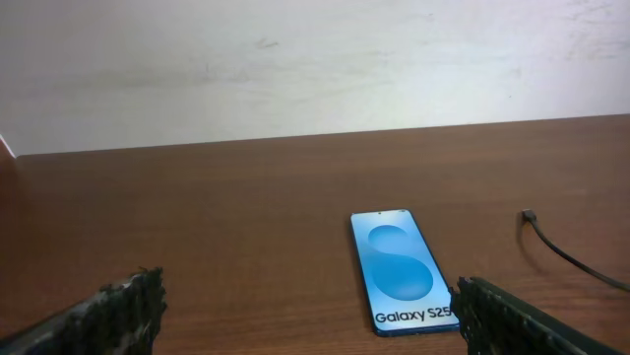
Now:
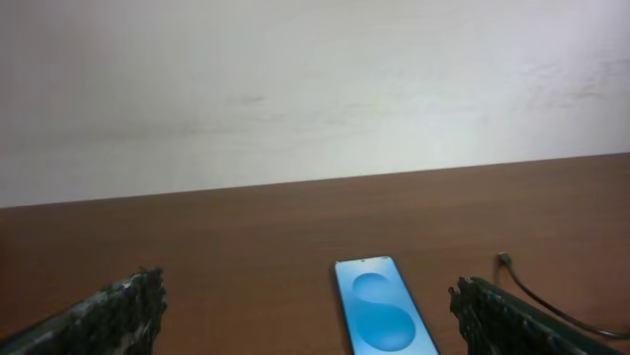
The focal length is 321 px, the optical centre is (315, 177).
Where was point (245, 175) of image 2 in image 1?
[257, 126]
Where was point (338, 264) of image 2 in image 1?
[354, 216]
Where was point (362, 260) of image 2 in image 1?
[379, 213]
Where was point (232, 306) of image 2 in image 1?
[245, 253]
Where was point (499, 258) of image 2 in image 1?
[523, 215]
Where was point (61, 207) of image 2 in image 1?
[73, 156]
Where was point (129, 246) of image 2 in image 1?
[141, 194]
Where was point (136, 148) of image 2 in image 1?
[145, 96]
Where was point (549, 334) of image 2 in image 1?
on the gripper
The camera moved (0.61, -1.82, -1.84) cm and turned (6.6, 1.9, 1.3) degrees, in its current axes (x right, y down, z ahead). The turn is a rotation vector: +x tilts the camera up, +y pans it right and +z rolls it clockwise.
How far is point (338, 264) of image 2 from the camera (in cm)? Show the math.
In image 1: (354, 216)
Lens distortion: small
Without the rotation = (354, 216) rotated by (-6.6, -1.9, -1.3) degrees = (345, 253)
Disparity in y = 253 - 264 = -11 px
Pixels from centre = 253 - 177 = 76 px
Depth = (focal length * move down - pixels from centre * move ahead) / disparity = (321 * (-1.82) - 76 * (-1.84)) / (-11) = (-584.22 - (-139.84)) / (-11) = -444.38 / (-11) = 40.4 cm
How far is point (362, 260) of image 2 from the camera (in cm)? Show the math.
In image 1: (379, 213)
Lens distortion: small
Without the rotation = (379, 213) rotated by (-6.6, -1.9, -1.3) degrees = (370, 249)
Disparity in y = 249 - 260 = -11 px
Pixels from centre = 249 - 177 = 72 px
Depth = (focal length * move down - pixels from centre * move ahead) / disparity = (321 * (-1.82) - 72 * (-1.84)) / (-11) = (-584.22 - (-132.48)) / (-11) = -451.74 / (-11) = 41.1 cm
